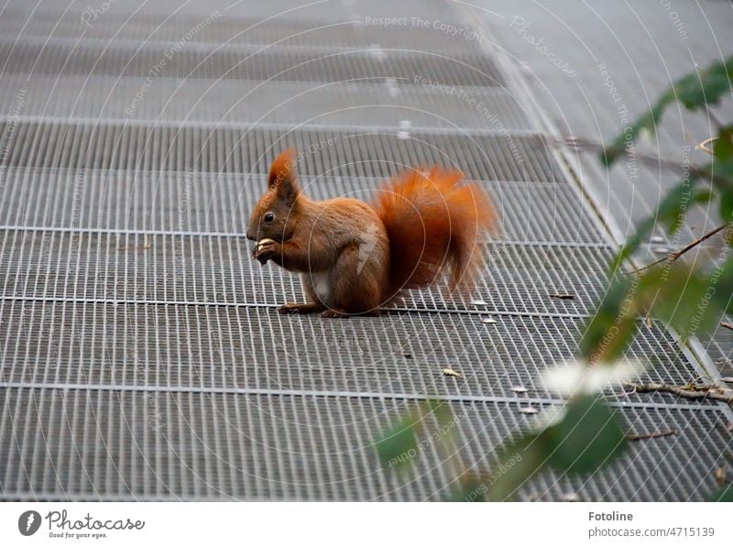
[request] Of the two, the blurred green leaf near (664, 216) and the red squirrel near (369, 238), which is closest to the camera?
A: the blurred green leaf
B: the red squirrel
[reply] A
